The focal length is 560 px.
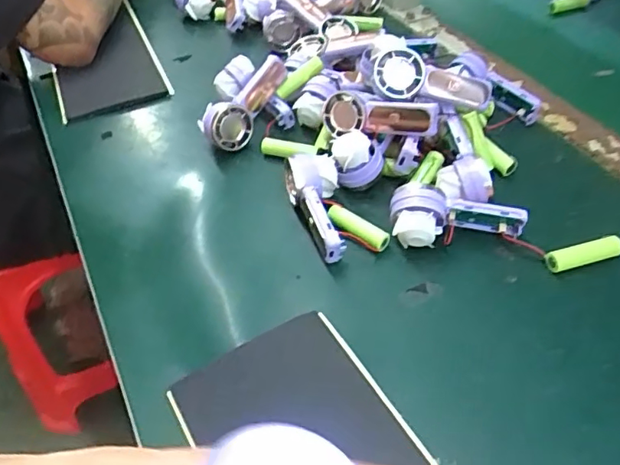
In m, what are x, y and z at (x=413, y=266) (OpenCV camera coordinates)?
(0.074, 0.024, 0.400)

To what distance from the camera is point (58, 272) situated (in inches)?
36.76

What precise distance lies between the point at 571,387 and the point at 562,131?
25.1 cm

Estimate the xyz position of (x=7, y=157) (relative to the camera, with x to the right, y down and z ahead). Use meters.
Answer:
(-0.405, -0.101, 0.750)

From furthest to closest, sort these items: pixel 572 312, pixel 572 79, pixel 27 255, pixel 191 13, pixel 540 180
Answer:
pixel 27 255, pixel 191 13, pixel 572 79, pixel 540 180, pixel 572 312

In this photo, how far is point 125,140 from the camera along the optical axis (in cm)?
54.2

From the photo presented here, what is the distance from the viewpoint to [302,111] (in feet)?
1.66

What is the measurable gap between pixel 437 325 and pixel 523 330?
0.175 ft

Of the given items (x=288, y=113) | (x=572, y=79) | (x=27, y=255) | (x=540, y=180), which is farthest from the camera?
(x=27, y=255)

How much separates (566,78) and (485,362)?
36.4cm

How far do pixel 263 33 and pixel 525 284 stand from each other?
0.42 m

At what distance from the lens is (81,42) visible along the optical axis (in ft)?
2.00

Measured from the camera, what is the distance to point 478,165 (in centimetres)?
41.0

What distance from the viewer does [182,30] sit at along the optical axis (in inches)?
28.20

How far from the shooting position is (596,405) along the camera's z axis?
0.32 m

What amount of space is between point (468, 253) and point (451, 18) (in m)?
0.46

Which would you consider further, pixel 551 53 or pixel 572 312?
pixel 551 53

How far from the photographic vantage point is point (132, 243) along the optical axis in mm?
430

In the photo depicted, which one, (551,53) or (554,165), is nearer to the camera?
(554,165)

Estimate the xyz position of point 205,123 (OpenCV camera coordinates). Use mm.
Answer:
(-93, -97, 499)

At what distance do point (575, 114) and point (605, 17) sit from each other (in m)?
0.20

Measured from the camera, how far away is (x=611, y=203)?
16.77 inches

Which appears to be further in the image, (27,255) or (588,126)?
(27,255)
